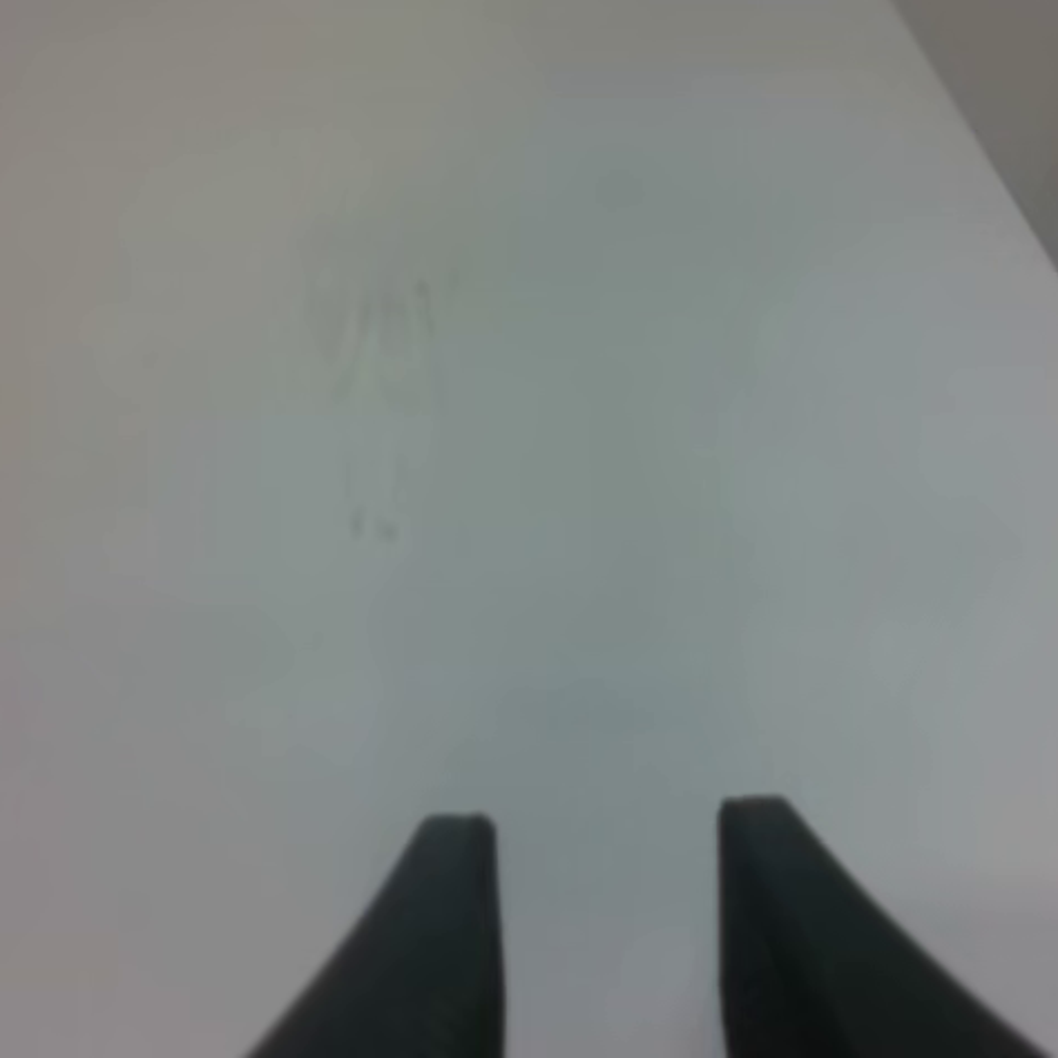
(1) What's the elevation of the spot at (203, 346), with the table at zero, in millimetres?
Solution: Its height is 0 mm.
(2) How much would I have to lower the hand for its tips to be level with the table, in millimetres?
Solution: I'd estimate 266 mm.
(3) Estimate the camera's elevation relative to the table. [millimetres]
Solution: The camera is at 379 mm.
